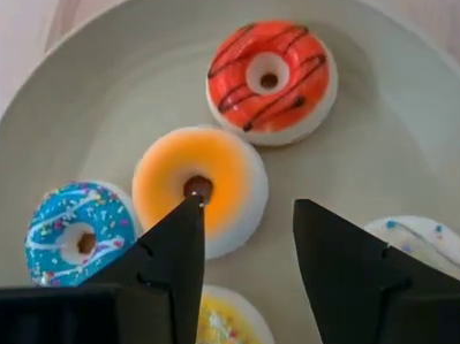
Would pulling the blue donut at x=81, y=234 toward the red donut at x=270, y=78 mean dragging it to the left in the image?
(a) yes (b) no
b
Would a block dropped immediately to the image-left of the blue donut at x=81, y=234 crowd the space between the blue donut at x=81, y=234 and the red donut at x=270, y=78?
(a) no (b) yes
a
